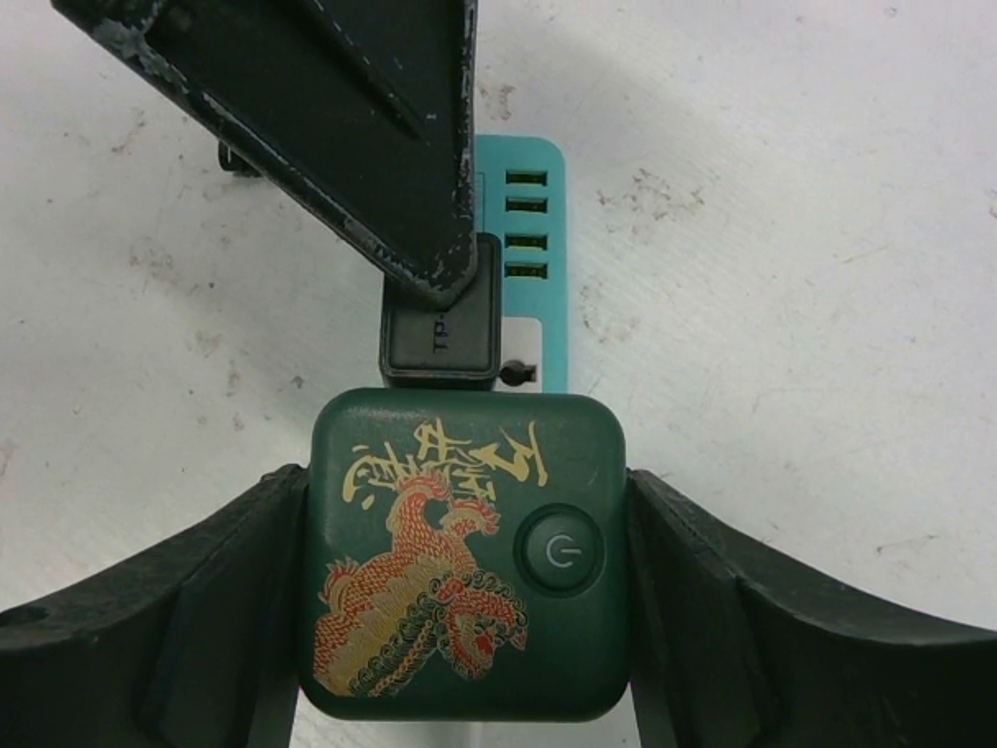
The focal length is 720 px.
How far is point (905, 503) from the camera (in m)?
0.227
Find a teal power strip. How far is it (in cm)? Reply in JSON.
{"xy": [519, 160], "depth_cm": 22.0}
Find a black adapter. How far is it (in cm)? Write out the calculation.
Pixel: (441, 344)
Edges: (381, 309), (499, 312)
Span in pixels = √((499 − 381)² + (312 − 309)²) = 118 px
Actual span ≈ 2.6 cm
Distance = focal length × actual span ÷ span in pixels = 720 × 2.6 ÷ 118 = 15.9 cm
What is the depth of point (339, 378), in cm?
23.0
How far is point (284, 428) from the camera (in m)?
0.225
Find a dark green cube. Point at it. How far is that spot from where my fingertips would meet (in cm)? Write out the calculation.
Where the fingertips would meet: at (463, 481), depth ≈ 14.9 cm
Dark green cube: at (465, 543), depth ≈ 12.0 cm
Forward = object depth − fingertip depth = 12.0 − 14.9 = -2.9 cm
Right of the fingertips ≈ 0.1 cm
Down from the fingertips ≈ 0.7 cm
Total distance = √(forward² + right² + down²) = √((-2.9)² + 0.1² + 0.7²) = 3.0 cm
